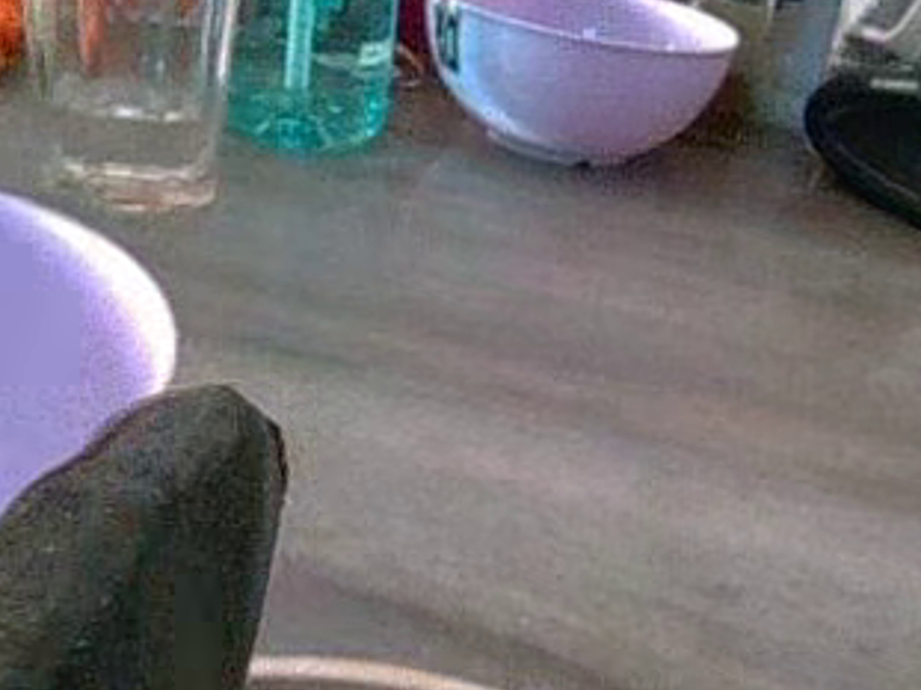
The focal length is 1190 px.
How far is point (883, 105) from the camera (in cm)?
55.4
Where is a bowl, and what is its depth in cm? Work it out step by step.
Pixel: (575, 69)
Edge pixels: (431, 45), (710, 96)
Size in pixels = sqrt((710 - 431)^2 + (96 - 45)^2) = 284 px
Actual size ≈ 12.1 cm
Depth = focal length * actual size / size in pixels = 1190 * 12.1 / 284 = 50.7 cm
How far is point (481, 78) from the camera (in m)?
0.494
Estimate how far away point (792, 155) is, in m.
0.616
